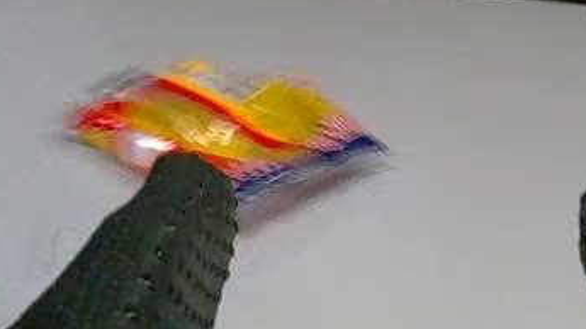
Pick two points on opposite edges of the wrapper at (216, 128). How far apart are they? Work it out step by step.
True size ≈ 12.9 cm
Endpoints: (82, 104), (354, 154)
Size in the image = √((354 − 82)² + (154 − 104)²) = 277 px
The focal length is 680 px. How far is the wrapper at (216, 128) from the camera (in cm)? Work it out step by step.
Distance from the camera = focal length × true size ÷ size in the image = 680 × 12.9 ÷ 277 = 31.7 cm
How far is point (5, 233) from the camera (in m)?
0.243
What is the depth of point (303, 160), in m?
0.284
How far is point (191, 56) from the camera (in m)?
0.421
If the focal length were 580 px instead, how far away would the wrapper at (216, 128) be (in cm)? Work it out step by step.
Distance from the camera = focal length × true size ÷ size in the image = 580 × 12.9 ÷ 277 = 27.0 cm
